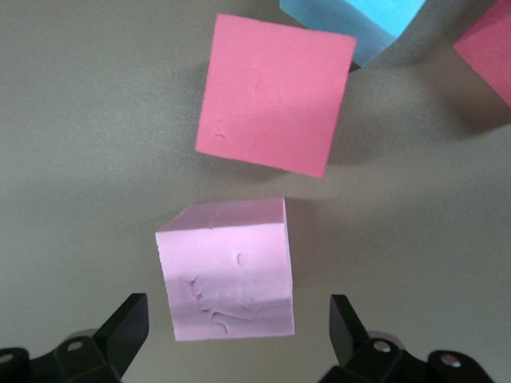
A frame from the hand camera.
If the end effector wanted to touch the deeper pink foam cube at pixel (483, 47), how should it shift along each of its own axes in metres? Answer in a sentence.
The displacement from the fingertips to the deeper pink foam cube at pixel (483, 47) in the end-effector frame is 0.126 meters right, 0.138 meters up and 0.005 meters forward.
The pink block at pixel (277, 77) - right of the hand or not? (Y/N)
Y
In the wrist-mounted camera's picture, how far above or below the tool's aim does the pink block at pixel (277, 77) appear in metres? Answer in a sentence.
In the wrist view, the vertical jog that puts the tool tip in line with the pink block at pixel (277, 77) is 0.115 meters up.
